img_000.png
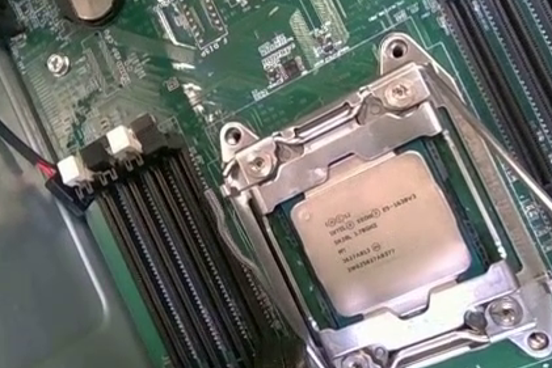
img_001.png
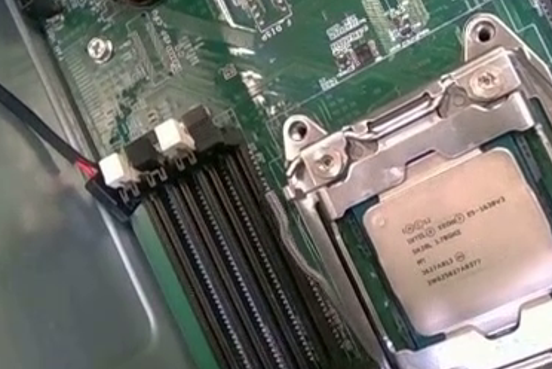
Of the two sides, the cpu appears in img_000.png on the right.
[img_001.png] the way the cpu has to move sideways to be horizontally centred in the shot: left.
